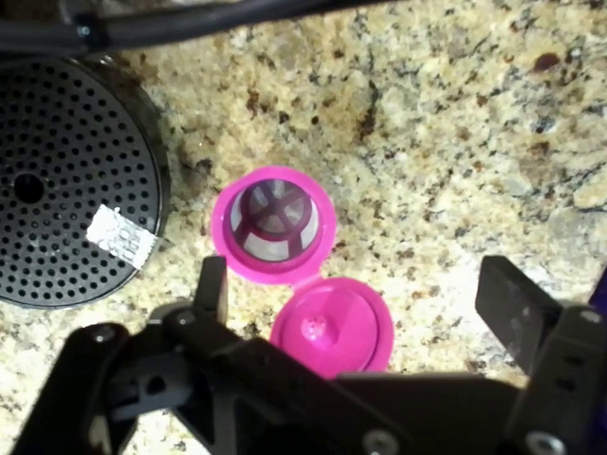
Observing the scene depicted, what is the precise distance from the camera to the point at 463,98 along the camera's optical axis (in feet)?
0.730

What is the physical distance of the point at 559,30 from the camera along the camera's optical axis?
8.45 inches

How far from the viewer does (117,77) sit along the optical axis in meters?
0.203

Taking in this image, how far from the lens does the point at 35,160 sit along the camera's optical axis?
19.3cm

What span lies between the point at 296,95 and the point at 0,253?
156 mm

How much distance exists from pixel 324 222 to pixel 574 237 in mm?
137

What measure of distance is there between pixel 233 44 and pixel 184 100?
0.035 metres

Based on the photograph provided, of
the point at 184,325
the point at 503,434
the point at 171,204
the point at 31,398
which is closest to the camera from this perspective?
the point at 503,434

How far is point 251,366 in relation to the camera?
90mm

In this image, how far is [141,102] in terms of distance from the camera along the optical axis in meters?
0.206

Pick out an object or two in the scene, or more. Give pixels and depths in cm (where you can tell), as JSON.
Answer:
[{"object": "cable", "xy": [145, 28]}, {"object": "open cup", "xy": [275, 220], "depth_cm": 22.9}]

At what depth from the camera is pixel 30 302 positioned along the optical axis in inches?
8.39

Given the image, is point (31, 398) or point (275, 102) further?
point (31, 398)

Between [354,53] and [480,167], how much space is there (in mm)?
82

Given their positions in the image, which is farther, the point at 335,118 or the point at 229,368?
the point at 335,118

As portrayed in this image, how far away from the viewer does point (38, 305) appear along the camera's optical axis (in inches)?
8.44

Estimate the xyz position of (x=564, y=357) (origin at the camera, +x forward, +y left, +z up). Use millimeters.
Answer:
(98, -52, -26)

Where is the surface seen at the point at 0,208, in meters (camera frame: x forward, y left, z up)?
(0.202, 0.138, 0.009)
